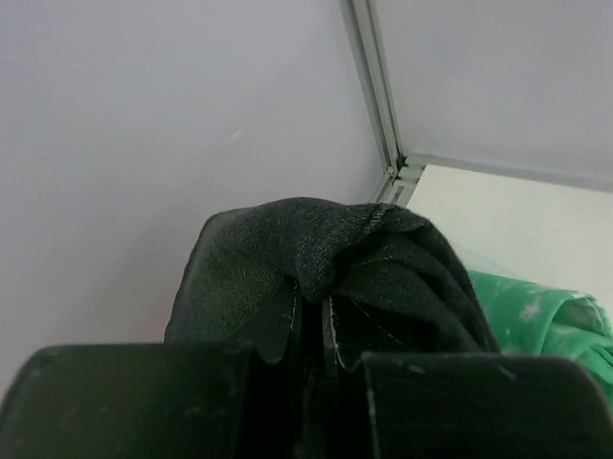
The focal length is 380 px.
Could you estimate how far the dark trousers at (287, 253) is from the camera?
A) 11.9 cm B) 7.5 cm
A
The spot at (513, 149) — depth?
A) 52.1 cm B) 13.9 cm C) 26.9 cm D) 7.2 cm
A
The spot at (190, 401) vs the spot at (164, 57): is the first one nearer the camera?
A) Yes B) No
A
